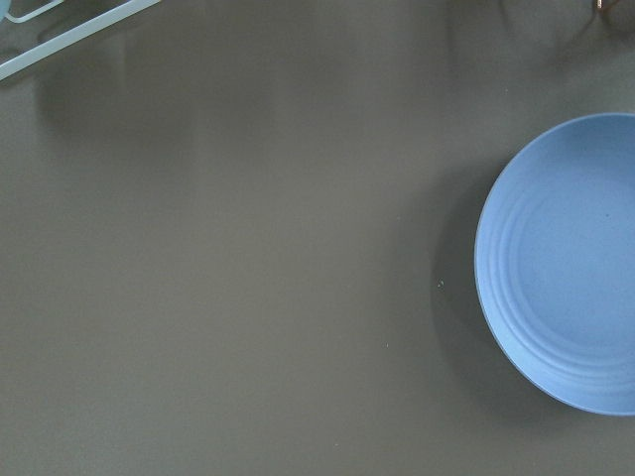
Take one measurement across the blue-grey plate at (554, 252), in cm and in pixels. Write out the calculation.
Real size ≈ 20.0 cm
Opposite edges: (555, 128), (555, 397)
Size in pixels = 397 − 128 = 269 px
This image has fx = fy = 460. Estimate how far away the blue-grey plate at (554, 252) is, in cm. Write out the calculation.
Depth = focal length × real size / size in pixels = 460 × 20.0 / 269 = 34.2 cm
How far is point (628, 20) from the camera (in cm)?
37.7
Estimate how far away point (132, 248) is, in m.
0.352
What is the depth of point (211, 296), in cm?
35.4
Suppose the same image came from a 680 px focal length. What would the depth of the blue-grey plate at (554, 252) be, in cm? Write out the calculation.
Depth = focal length × real size / size in pixels = 680 × 20.0 / 269 = 50.6 cm
